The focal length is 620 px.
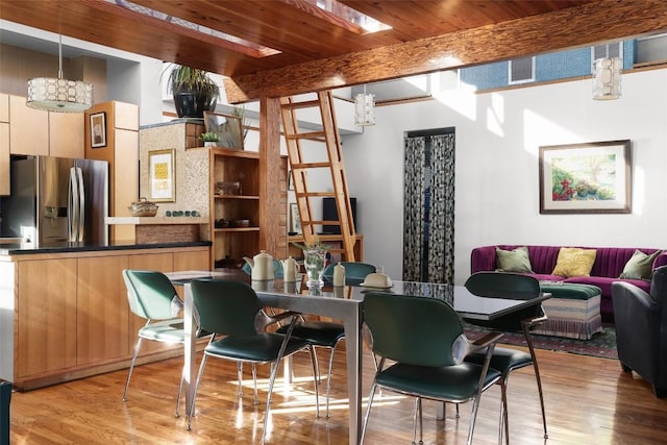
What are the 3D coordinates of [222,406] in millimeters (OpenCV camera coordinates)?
(-706, 1174, 3920)

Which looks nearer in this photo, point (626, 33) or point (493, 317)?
point (493, 317)

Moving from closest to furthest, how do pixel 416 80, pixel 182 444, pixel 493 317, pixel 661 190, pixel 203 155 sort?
pixel 493 317 < pixel 182 444 < pixel 203 155 < pixel 661 190 < pixel 416 80

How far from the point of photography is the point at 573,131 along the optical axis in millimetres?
8570

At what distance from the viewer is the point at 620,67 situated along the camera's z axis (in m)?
6.16

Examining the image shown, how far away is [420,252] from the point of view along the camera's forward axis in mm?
10148

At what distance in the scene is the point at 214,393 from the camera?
422 centimetres

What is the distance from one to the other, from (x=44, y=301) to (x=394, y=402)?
2.51 meters

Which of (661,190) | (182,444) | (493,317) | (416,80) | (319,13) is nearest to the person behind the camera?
(493,317)

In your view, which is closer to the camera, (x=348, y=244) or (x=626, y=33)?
(x=626, y=33)

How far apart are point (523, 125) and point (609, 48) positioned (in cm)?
150

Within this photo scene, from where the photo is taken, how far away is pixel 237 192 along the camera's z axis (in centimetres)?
608

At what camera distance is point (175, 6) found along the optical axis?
12.6 ft

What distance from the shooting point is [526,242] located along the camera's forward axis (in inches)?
353

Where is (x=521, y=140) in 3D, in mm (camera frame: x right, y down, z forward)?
(2768, -1211, 9062)

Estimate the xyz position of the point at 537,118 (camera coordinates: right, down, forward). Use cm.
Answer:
(294, -150, 888)

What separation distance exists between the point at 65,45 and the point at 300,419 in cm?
543

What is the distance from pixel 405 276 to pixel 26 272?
6.98 m

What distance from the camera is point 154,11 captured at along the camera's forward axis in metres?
4.06

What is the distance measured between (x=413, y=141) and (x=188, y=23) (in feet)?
21.0

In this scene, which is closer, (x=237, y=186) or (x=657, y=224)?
(x=237, y=186)

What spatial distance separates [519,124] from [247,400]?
21.5 feet

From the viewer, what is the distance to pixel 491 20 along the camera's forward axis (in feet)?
13.2
